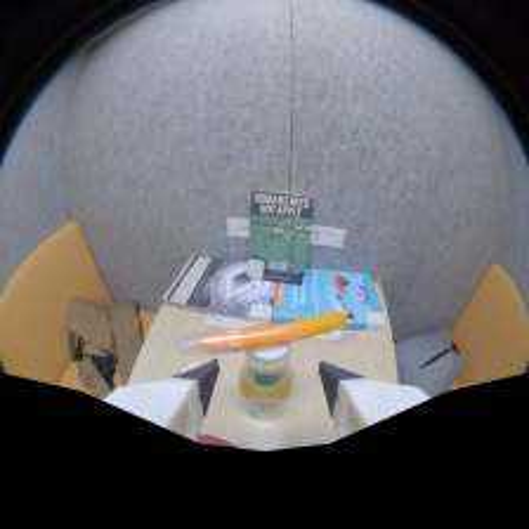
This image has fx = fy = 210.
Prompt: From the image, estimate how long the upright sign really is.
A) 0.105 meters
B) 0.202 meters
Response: B

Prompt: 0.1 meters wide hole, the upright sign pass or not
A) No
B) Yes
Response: A

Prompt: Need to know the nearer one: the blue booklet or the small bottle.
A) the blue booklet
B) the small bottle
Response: B

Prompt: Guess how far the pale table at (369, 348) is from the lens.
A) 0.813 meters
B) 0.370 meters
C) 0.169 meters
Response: B

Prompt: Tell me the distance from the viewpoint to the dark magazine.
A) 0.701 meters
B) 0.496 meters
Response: B

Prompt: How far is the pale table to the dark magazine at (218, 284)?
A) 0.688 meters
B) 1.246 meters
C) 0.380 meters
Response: C

